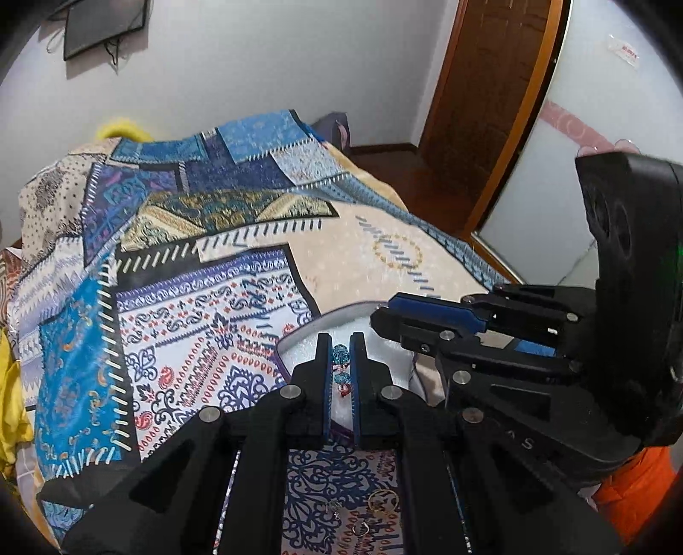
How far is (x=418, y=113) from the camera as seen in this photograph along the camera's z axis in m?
1.745

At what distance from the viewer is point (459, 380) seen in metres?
0.082

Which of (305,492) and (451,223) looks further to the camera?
(451,223)

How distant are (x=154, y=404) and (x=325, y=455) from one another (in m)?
0.124

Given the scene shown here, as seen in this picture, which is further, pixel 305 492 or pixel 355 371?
pixel 305 492

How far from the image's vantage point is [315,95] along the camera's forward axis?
1.228m

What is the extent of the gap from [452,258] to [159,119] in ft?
4.319

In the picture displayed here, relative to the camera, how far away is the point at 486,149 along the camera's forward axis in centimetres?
139.1

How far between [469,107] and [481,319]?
1.880 meters

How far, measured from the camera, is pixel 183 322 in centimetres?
17.5

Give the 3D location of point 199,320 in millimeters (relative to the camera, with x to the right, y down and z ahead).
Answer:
(-109, 35, 179)

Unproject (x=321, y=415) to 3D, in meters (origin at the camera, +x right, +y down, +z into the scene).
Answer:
(-0.006, 0.043, 0.072)

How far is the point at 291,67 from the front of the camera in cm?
101.9

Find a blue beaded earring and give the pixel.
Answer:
[340,363]

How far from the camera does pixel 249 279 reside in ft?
0.691

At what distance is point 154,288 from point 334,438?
182 millimetres

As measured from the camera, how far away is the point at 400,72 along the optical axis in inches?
53.50

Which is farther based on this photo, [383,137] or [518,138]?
[383,137]
